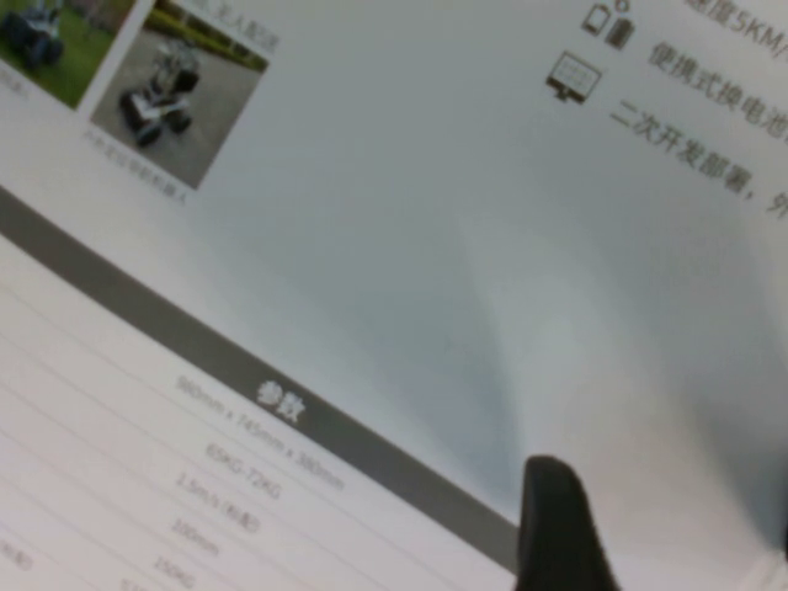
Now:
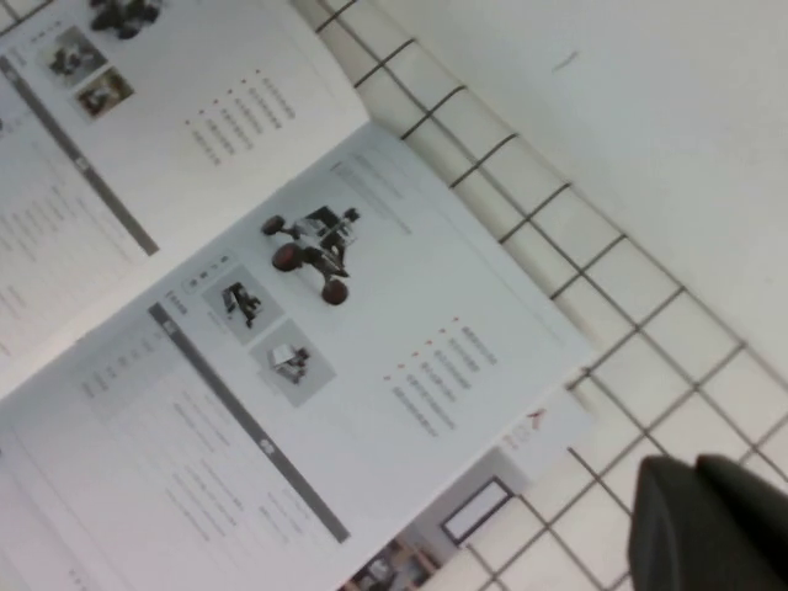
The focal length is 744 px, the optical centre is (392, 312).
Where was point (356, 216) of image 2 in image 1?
out of view
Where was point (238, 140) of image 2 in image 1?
out of view
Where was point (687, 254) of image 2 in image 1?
out of view
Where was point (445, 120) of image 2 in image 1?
out of view
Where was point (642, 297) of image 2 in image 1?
out of view
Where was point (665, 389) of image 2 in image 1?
out of view
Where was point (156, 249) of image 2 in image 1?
out of view
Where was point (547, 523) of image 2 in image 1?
out of view
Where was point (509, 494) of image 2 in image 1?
out of view
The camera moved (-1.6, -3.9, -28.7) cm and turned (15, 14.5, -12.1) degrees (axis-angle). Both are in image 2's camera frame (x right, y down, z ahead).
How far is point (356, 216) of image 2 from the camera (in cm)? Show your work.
Match in image 1: out of view, so can't triangulate
Depth by eye ≈ 46.4 cm
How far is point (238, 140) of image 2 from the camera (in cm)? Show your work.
Match in image 1: out of view, so can't triangulate
Depth by eye ≈ 43.9 cm
